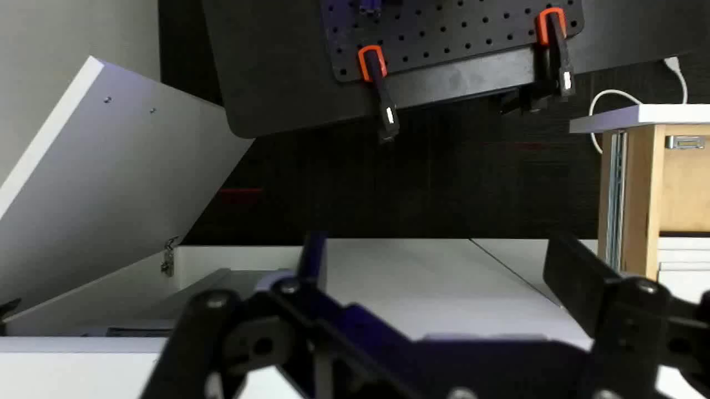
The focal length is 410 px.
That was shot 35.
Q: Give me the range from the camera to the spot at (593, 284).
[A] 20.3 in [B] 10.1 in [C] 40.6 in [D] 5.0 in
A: D
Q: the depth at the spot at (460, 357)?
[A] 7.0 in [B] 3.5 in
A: B
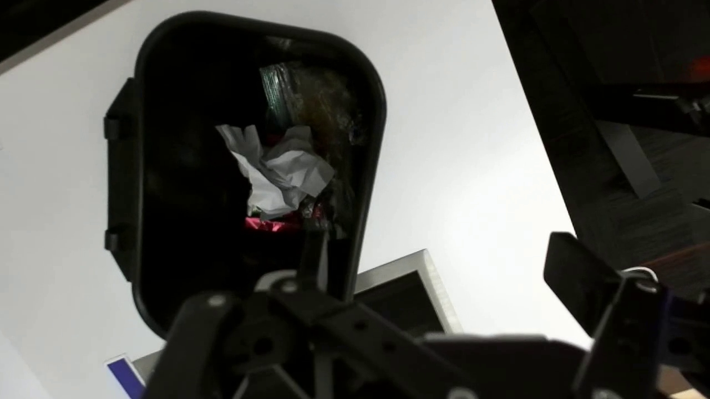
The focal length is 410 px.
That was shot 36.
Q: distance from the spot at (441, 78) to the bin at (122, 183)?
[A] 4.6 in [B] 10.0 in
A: B
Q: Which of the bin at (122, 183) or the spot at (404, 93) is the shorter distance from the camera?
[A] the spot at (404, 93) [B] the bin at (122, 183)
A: B
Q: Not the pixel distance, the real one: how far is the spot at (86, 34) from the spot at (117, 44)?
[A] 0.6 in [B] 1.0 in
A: B
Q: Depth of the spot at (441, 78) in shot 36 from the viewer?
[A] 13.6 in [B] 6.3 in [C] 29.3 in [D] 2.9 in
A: A
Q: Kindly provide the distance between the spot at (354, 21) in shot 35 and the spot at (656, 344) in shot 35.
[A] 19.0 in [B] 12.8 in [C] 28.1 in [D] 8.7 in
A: A
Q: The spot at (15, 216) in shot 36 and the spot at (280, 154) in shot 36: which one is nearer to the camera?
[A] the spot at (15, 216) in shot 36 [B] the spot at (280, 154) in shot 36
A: B
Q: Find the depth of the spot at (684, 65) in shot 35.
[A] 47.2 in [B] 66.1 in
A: A
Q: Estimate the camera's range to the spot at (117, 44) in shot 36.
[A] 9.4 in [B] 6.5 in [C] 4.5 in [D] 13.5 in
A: D
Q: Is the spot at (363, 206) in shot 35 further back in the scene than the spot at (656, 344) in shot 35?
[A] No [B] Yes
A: B
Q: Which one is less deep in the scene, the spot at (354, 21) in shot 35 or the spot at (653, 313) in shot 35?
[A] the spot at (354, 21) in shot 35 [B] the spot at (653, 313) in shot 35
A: B
